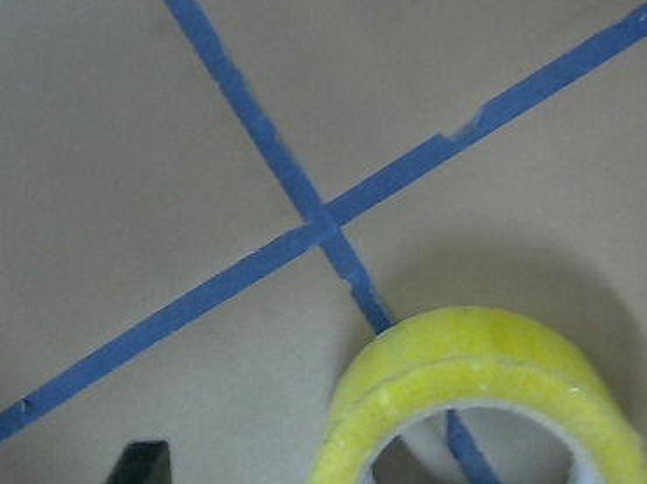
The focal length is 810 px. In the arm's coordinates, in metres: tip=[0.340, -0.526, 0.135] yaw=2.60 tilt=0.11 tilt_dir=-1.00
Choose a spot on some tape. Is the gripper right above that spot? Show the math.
Tape: at (448, 359)
Going straight down, the gripper lands at: (425, 294)
Error right in the picture ≈ 0.008 m
Error up in the picture ≈ -0.011 m
Picture right, in the arm's axes = (cos(yaw), sin(yaw)) = (cos(2.60), sin(2.60)) = (-0.857, 0.516)
Picture up, in the arm's axes = (-sin(yaw), cos(yaw)) = (-0.516, -0.857)
Move = error right × picture right + error up × picture up = 0.008 × (-0.857, 0.516) + (-0.011) × (-0.516, -0.857) = (-0.001, 0.014) m
New position = tip + move = (0.340, -0.526) + (-0.001, 0.014) = (0.339, -0.512) m
Length of the move = √((-0.001)² + 0.014²) = 0.014 m
Lined up (within 0.02 m)? 0.014 < 0.02, so yes
